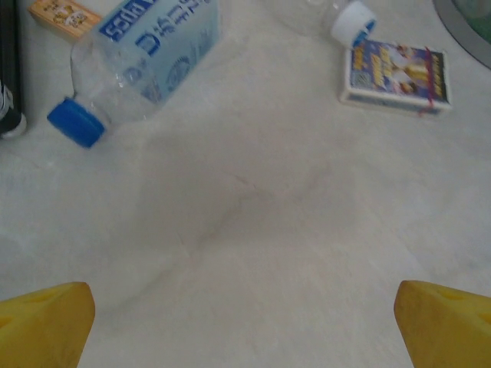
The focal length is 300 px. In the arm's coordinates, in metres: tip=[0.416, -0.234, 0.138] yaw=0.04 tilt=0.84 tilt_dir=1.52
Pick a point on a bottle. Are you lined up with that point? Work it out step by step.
Bottle: pixel (133, 59)
Spot straight below the gripper: (225, 302)
Error right in the picture ~ -0.063 m
Error up in the picture ~ 0.146 m
Picture right, in the arm's axes = (cos(yaw), sin(yaw)) = (cos(0.04), sin(0.04)) = (0.999, 0.040)
Picture up, in the arm's axes = (-sin(yaw), cos(yaw)) = (-0.040, 0.999)
Move = error right * picture right + error up * picture up = -0.063 * (0.999, 0.040) + 0.146 * (-0.040, 0.999) = (-0.069, 0.143) m
New position = tip + move = (0.416, -0.234) + (-0.069, 0.143) = (0.347, -0.091) m
Distance to move = sqrt((-0.069)**2 + 0.143**2) = 0.159 m
Lined up (within 0.02 m)? 0.159 >= 0.02, so no
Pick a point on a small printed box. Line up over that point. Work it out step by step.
Small printed box: pixel (391, 77)
Spot straight below the gripper: (225, 302)
Error right in the picture ~ 0.134 m
Error up in the picture ~ 0.171 m
Picture right, in the arm's axes = (cos(yaw), sin(yaw)) = (cos(0.04), sin(0.04)) = (0.999, 0.040)
Picture up, in the arm's axes = (-sin(yaw), cos(yaw)) = (-0.040, 0.999)
Move = error right * picture right + error up * picture up = 0.134 * (0.999, 0.040) + 0.171 * (-0.040, 0.999) = (0.127, 0.176) m
New position = tip + move = (0.416, -0.234) + (0.127, 0.176) = (0.543, -0.058) m
Distance to move = sqrt(0.127**2 + 0.176**2) = 0.217 m
Already lined up (within 0.02 m)? 0.217 >= 0.02, so no
